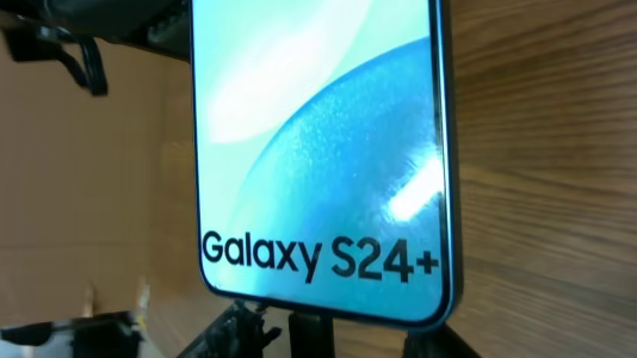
To center the phone on the tool axis, the gripper moves 2 millimetres left and 38 millimetres up.
